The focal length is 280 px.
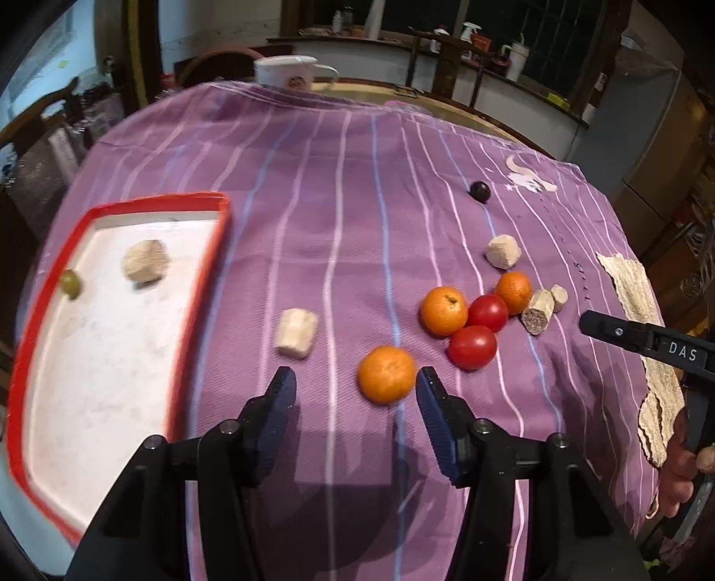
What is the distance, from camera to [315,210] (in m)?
0.238

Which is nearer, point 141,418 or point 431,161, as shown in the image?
point 141,418

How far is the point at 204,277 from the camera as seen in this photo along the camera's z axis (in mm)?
161

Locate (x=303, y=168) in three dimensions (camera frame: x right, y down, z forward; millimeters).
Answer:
(-60, -151, 282)

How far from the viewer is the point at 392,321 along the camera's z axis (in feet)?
0.625

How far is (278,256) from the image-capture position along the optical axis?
0.206 meters

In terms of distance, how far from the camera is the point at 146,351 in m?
0.153

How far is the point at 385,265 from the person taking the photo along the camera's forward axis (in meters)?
0.218

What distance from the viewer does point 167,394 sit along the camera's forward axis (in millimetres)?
142

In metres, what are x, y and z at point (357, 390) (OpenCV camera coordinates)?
(0.001, 0.056, 0.165)

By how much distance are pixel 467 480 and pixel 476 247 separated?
0.752 feet

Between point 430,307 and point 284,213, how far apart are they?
14.9 centimetres

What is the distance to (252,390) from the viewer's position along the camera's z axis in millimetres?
155

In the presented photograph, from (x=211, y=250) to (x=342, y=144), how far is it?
0.790ft

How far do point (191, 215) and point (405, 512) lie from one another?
0.294 metres

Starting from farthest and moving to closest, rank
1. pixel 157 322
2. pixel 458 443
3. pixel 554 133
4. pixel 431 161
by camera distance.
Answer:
pixel 554 133
pixel 431 161
pixel 157 322
pixel 458 443

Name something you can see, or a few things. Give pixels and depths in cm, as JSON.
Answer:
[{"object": "purple cloth", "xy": [340, 233], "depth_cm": 22.6}, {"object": "small mandarin", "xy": [387, 374], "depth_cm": 14.7}]

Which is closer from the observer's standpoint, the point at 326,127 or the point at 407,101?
the point at 326,127
